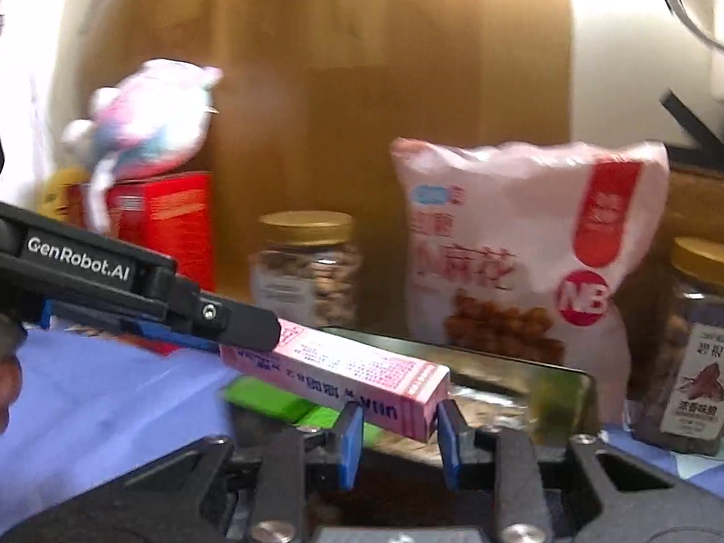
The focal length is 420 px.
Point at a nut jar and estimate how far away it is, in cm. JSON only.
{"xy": [306, 267], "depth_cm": 37.4}
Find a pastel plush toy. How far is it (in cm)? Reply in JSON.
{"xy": [148, 126], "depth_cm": 34.5}
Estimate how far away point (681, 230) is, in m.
0.311
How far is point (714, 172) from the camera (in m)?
0.297
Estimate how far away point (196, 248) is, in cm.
44.2
